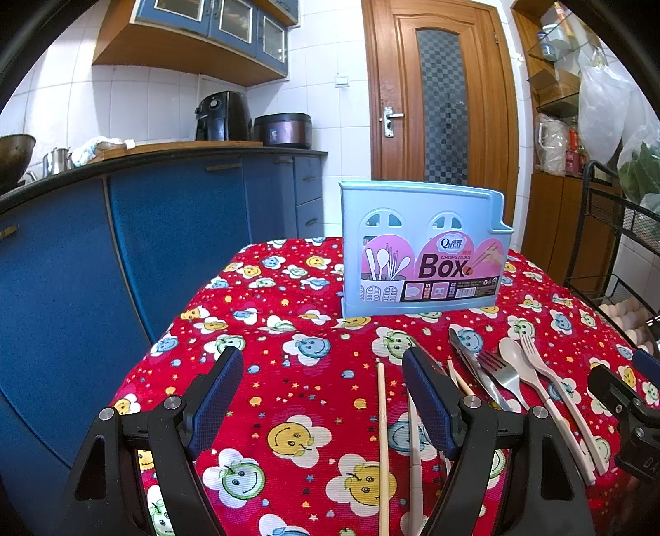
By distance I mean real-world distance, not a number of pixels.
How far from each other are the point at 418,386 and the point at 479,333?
0.172 m

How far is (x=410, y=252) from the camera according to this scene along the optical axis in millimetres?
223

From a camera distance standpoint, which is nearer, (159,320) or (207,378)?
(207,378)

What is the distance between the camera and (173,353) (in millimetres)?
203

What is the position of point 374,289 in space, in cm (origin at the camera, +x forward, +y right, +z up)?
(24.5, 4.8, -0.6)

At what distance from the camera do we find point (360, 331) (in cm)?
22.3

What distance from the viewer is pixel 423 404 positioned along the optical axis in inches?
3.25

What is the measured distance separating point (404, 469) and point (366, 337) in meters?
0.118

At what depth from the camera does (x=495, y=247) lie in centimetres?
22.3

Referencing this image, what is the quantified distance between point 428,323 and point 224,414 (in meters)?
0.195

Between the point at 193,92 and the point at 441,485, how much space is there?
60.42 inches

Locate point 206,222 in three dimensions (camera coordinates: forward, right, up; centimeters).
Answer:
(62.0, -31.8, 16.3)

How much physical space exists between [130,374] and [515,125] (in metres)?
1.738

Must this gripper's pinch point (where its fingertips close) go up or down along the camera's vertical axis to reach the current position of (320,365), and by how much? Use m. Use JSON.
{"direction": "down", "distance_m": 0.031}

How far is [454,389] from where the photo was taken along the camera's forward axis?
7.6 cm

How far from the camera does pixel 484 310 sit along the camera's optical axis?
23.5 centimetres

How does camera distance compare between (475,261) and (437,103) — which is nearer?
(475,261)

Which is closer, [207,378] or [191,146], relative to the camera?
[207,378]

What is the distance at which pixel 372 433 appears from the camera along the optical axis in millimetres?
141

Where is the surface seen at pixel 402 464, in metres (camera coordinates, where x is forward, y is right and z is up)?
(0.118, 0.046, -0.107)

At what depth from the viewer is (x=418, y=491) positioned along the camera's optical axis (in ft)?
0.318

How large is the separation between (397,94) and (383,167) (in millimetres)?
444

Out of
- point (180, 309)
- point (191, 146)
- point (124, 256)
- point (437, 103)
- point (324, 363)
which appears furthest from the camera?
point (437, 103)

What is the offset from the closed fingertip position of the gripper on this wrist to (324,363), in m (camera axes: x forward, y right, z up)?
(0.067, -0.001, -0.030)

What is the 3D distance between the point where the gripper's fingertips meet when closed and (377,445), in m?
0.073

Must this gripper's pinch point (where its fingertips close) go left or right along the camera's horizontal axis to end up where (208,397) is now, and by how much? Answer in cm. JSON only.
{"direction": "left", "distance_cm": 4.0}

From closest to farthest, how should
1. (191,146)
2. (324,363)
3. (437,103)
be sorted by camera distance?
(324,363)
(191,146)
(437,103)
